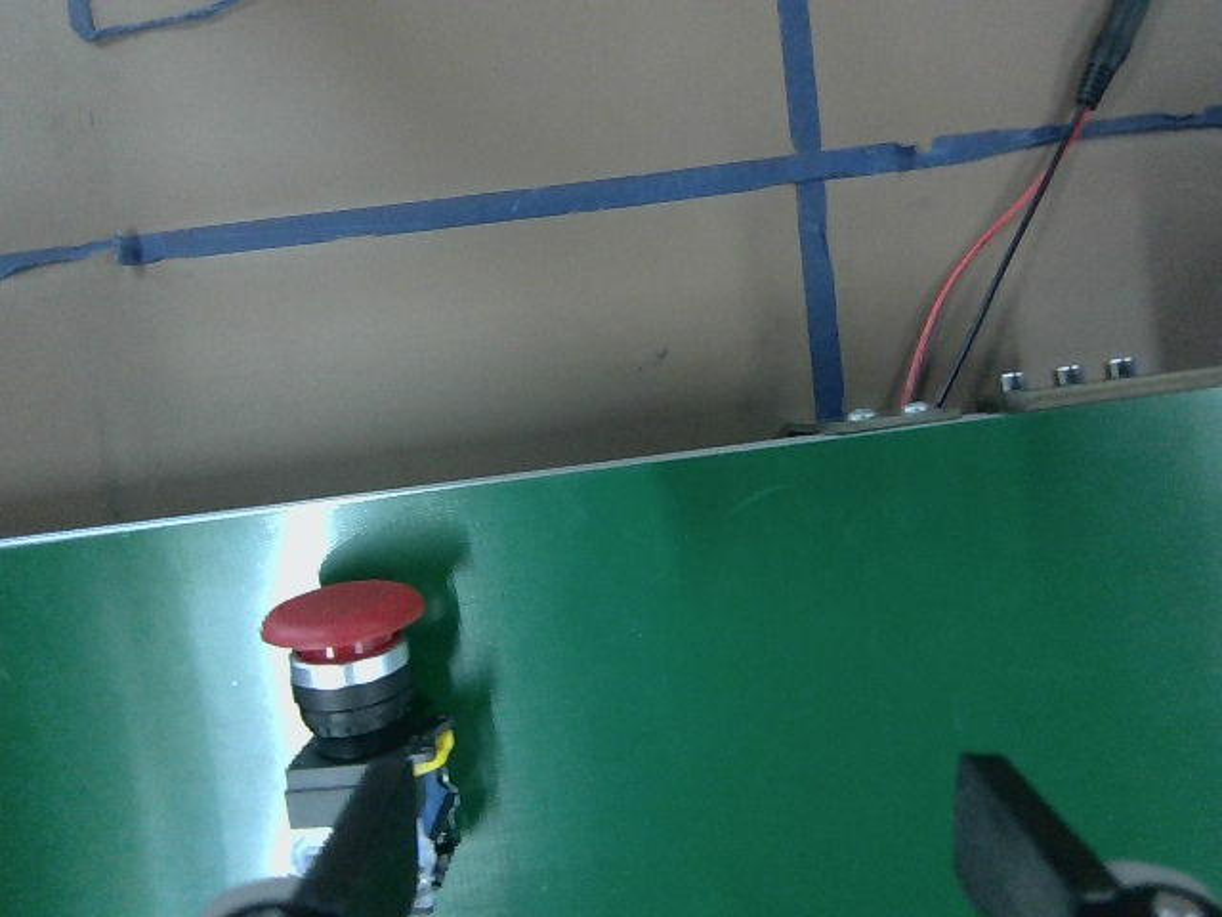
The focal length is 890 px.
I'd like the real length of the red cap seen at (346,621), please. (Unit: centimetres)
3.7 centimetres.
